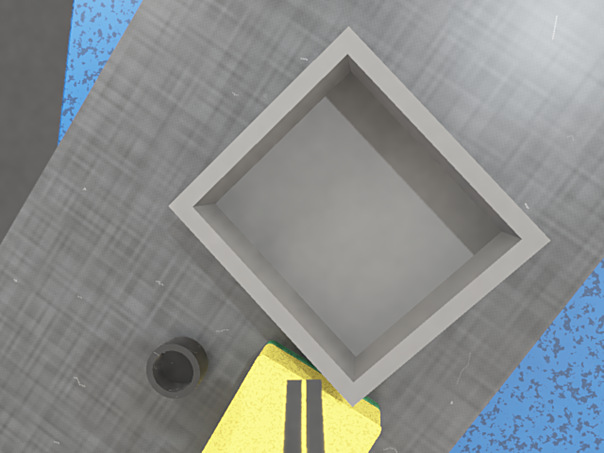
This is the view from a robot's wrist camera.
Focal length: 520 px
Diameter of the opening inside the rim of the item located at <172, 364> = 0.9 inches
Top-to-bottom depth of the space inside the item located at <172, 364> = 0.5 inches
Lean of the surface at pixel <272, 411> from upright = 90 deg
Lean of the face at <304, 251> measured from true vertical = 90 deg
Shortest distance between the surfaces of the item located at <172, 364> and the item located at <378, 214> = 2.2 inches
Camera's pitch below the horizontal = 81 deg
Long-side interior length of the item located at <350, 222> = 4.4 inches
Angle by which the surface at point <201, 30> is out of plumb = 90 deg
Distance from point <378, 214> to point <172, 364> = 5.7 inches
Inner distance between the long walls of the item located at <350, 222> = 3.9 inches
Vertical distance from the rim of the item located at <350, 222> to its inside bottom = 1.4 inches
